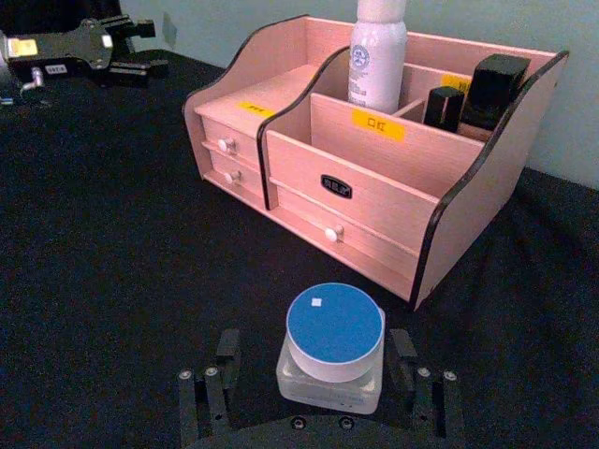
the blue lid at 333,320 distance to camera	20.3 centimeters
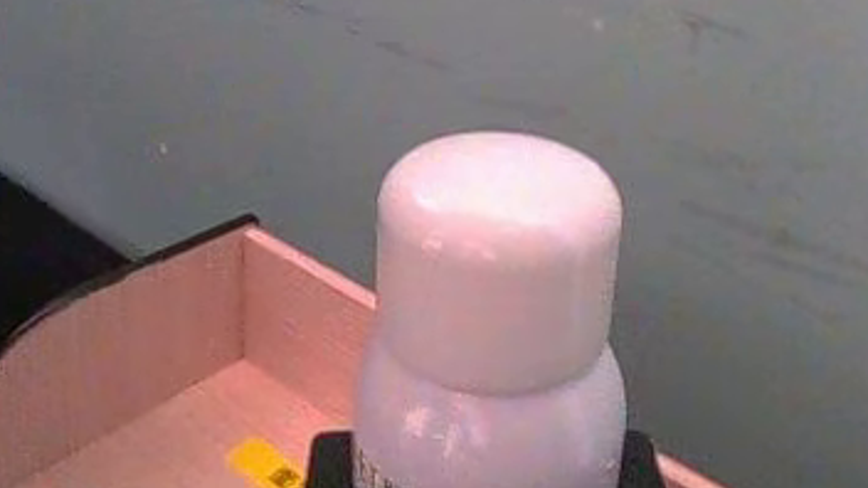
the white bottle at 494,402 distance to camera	12.8 centimeters
